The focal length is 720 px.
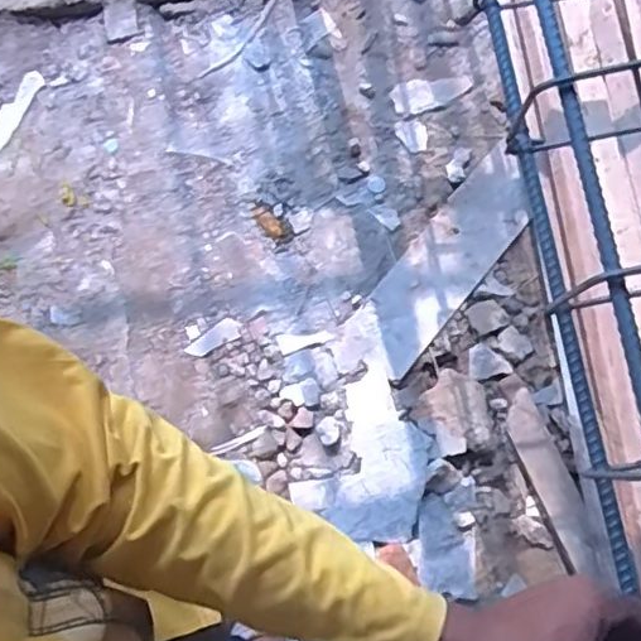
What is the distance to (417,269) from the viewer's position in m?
1.621

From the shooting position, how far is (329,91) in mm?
1691

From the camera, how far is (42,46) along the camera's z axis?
176.9 cm

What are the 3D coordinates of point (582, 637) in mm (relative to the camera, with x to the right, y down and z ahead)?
(147, 177, 417)

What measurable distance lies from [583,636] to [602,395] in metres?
1.126

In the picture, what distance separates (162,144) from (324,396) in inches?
28.32

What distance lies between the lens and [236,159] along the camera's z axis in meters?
1.667

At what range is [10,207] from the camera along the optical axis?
5.591ft

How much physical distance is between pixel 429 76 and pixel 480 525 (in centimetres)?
105.3

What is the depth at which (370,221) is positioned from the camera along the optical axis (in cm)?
164.5

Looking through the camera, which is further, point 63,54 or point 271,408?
point 63,54

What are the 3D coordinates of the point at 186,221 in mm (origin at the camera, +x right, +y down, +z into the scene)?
(-312, -230, 1643)

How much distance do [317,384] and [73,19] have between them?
3.651 feet

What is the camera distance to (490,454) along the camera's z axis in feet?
5.166

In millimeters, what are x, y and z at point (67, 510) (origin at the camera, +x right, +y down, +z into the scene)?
(-133, 100, 382)

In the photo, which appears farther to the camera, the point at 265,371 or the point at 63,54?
the point at 63,54

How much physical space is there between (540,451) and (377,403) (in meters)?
0.361

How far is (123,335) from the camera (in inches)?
63.60

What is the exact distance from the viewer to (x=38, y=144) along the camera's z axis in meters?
1.748

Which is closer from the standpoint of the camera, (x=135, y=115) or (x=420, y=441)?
(x=420, y=441)

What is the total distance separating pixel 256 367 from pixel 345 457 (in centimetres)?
27.2
